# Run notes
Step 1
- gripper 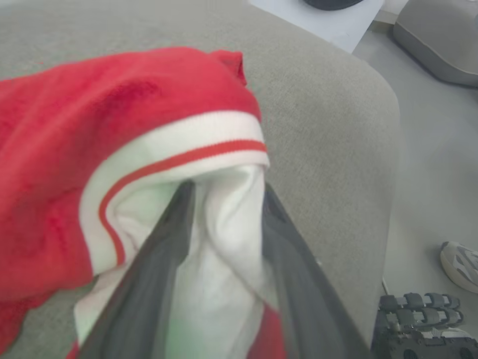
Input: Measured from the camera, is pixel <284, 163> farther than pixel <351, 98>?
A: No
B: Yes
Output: A
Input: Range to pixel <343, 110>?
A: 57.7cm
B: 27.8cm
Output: B
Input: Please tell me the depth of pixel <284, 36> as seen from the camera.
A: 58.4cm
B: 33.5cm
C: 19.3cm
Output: B
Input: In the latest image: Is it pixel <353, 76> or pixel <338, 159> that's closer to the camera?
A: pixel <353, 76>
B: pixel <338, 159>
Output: B
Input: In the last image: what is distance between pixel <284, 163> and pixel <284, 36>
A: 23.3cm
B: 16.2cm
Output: A
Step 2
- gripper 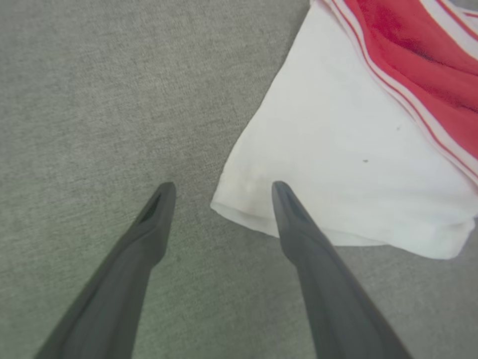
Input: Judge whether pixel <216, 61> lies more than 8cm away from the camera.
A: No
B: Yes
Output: B
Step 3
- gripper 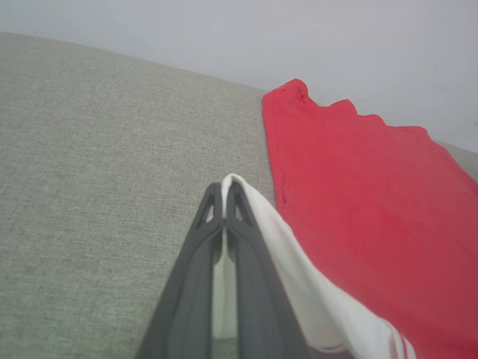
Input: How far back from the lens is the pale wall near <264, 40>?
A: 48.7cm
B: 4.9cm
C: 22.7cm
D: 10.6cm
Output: A
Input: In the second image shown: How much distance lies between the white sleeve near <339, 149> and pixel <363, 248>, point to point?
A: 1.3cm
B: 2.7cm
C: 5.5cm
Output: C
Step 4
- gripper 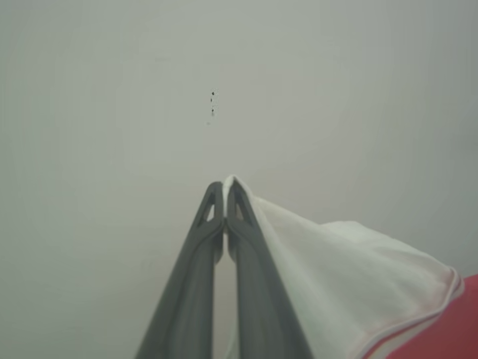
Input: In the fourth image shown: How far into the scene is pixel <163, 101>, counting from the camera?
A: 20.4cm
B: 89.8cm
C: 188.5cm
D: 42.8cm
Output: D
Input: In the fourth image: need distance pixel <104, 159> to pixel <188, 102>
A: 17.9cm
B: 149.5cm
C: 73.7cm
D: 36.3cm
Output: A
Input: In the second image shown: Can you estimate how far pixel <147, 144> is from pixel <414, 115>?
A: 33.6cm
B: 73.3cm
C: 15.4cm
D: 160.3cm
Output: C
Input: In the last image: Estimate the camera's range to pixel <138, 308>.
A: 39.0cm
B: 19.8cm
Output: A
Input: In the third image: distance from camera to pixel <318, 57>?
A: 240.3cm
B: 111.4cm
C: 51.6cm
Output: C
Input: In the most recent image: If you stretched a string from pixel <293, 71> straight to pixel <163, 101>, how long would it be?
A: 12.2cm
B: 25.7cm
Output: B
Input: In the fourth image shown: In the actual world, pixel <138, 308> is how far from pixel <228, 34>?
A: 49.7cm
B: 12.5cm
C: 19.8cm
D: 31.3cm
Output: A
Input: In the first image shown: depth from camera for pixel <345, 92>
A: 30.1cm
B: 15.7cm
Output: A
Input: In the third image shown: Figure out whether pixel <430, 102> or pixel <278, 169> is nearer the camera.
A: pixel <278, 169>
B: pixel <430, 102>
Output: A
